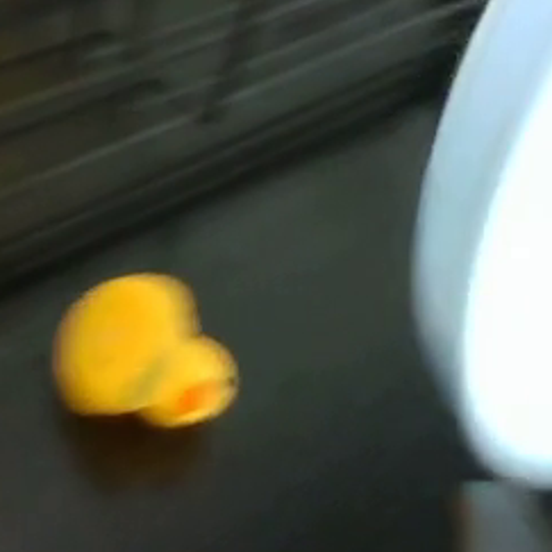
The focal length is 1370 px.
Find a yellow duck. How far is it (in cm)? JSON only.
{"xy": [130, 353], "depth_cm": 43.4}
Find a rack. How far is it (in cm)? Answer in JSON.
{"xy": [237, 1], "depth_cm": 61.1}
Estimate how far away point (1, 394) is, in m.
0.45
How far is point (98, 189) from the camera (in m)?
0.50
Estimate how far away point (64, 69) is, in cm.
54.6
